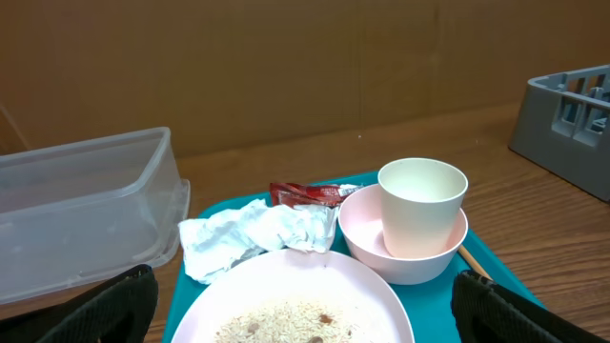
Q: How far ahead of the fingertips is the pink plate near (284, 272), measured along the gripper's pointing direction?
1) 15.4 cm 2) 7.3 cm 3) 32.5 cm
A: 1)
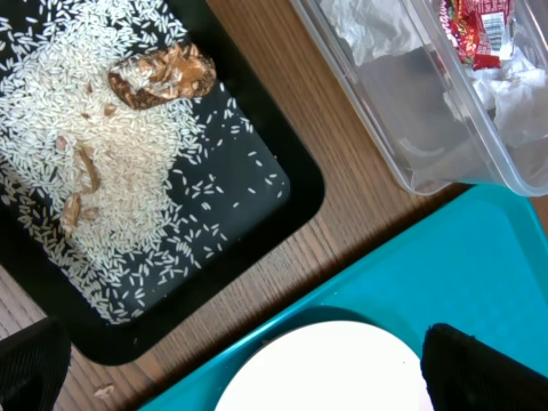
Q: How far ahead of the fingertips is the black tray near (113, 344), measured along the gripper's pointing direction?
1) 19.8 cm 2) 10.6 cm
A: 2)
